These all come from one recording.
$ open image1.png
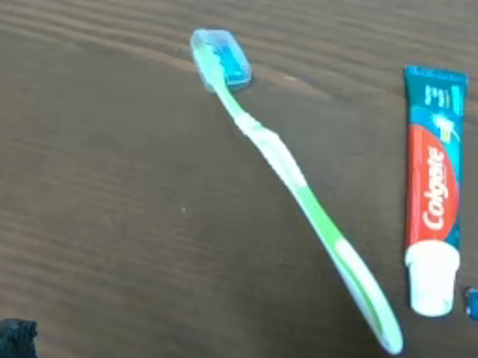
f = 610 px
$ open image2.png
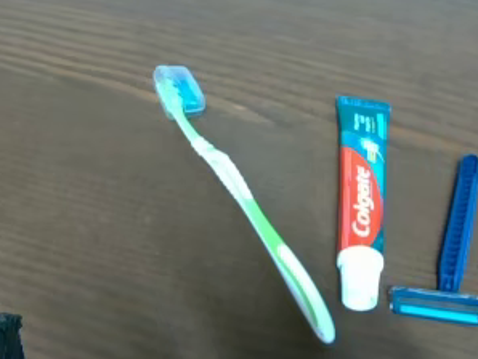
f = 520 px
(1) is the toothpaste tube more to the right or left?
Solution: right
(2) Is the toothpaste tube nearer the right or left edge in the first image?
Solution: right
